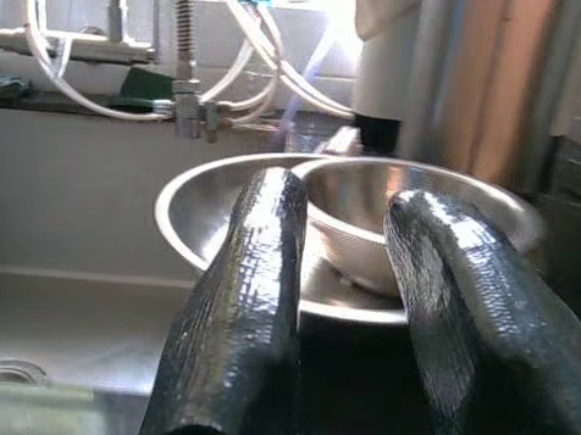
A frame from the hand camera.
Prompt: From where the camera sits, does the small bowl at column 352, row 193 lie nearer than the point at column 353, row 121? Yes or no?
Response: yes

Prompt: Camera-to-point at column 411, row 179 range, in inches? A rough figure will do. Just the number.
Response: 12

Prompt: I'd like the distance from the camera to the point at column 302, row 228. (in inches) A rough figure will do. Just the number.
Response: 3

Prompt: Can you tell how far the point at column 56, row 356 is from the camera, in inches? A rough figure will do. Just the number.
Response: 21

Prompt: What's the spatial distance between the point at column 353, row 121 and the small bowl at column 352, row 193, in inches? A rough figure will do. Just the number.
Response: 10

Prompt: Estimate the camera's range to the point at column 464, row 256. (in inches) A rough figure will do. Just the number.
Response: 3

